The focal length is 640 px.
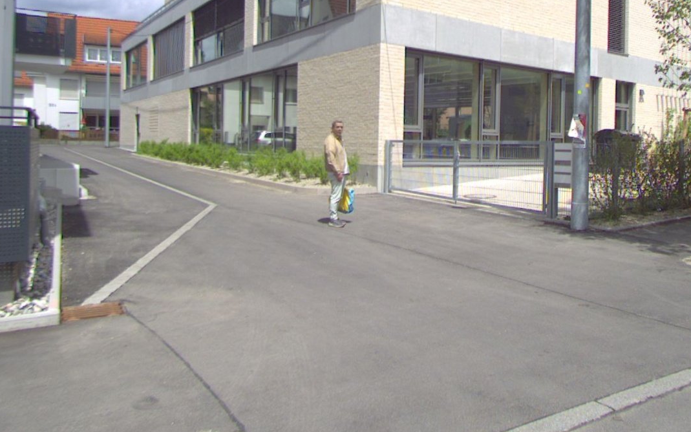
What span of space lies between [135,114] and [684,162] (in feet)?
121

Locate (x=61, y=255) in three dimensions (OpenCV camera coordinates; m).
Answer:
(-3.15, 0.40, 7.43)

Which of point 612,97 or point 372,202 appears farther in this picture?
point 612,97

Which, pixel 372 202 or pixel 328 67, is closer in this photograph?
pixel 372 202

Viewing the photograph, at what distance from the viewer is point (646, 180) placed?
1092 centimetres

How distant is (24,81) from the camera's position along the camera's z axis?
67.4 meters

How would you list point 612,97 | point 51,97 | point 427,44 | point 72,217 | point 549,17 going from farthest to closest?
point 51,97 > point 612,97 > point 549,17 > point 427,44 > point 72,217

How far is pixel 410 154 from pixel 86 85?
160 ft

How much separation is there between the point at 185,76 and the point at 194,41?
1778 millimetres

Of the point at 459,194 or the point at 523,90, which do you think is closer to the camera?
the point at 459,194

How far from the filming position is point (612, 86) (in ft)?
71.5

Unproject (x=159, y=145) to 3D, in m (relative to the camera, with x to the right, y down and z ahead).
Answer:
(-8.54, -3.14, 29.89)

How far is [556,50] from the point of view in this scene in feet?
64.6

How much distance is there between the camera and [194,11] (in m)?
30.3

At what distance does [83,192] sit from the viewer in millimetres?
14832

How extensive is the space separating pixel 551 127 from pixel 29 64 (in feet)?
51.5

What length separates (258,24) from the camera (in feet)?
75.7

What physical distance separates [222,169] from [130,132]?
79.6 feet

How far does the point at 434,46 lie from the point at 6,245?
13.3 m

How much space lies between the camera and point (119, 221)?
10677 mm

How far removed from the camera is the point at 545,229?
9842 millimetres

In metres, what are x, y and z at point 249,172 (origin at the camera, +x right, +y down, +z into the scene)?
(-2.89, -1.30, 19.64)

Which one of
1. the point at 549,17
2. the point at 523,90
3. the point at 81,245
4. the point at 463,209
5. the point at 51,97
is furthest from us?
the point at 51,97
